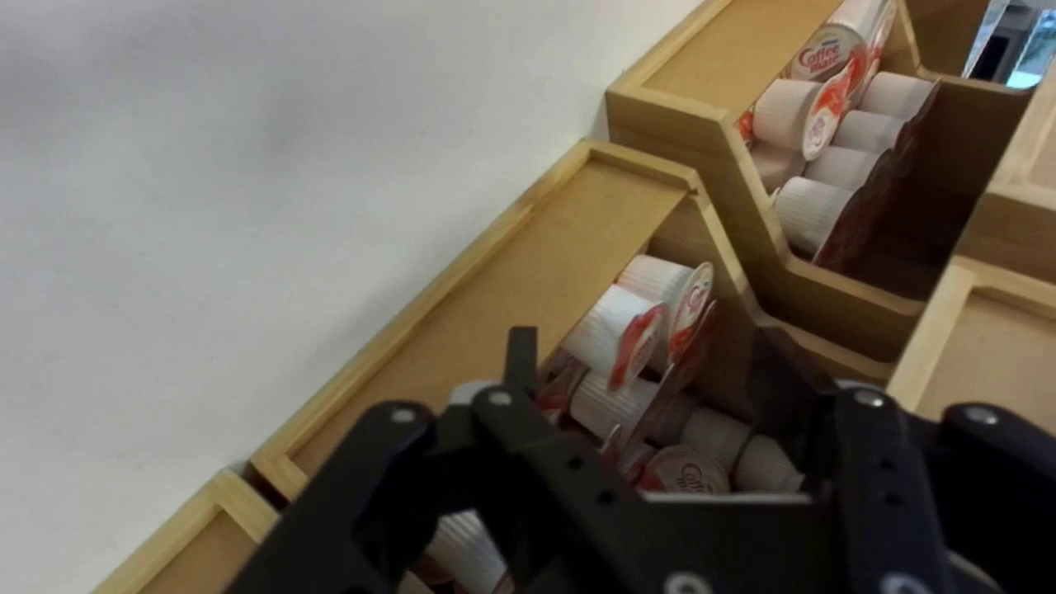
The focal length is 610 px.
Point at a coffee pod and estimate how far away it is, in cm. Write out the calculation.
Location: (610, 341)
Endpoints: (590, 368), (649, 301)
Span in pixels = √((649 - 590)² + (368 - 301)²) = 89 px
True span ≈ 2.7 cm
Depth = focal length · true span / span in pixels = 610 · 2.7 / 89 = 18.5 cm
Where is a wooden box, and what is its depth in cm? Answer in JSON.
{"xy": [617, 203], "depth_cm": 21.1}
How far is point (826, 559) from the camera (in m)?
0.083
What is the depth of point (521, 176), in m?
0.212
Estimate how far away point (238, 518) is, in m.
0.153
